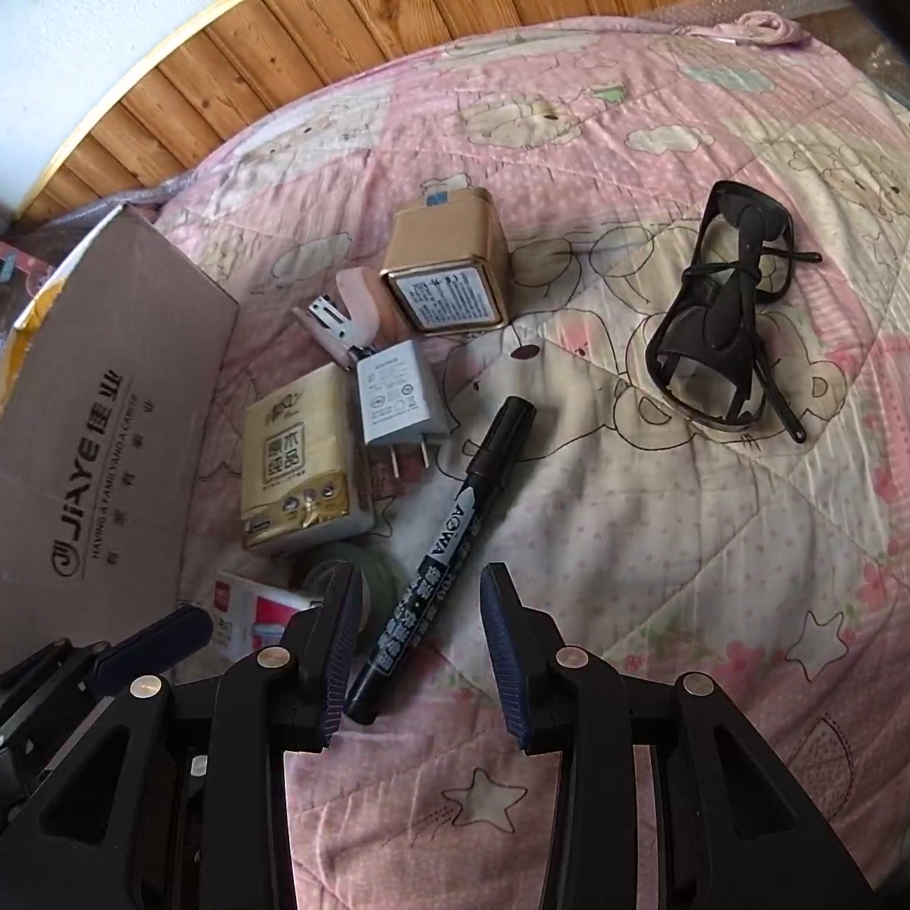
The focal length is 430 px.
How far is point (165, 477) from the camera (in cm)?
22.0
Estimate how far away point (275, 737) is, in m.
0.06
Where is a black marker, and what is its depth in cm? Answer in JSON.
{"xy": [488, 472], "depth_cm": 15.3}
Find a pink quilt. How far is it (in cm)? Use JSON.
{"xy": [437, 788], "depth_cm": 12.4}
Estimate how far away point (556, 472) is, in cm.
15.3
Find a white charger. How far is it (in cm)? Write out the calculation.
Location: (398, 393)
Endpoints: (362, 420), (440, 396)
Span in pixels = √((440 - 362)² + (420 - 396)²) = 82 px
Physical span ≈ 3.3 cm
Distance = focal length × physical span / span in pixels = 430 × 3.3 / 82 = 17.3 cm
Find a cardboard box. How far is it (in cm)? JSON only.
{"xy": [91, 415], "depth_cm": 17.4}
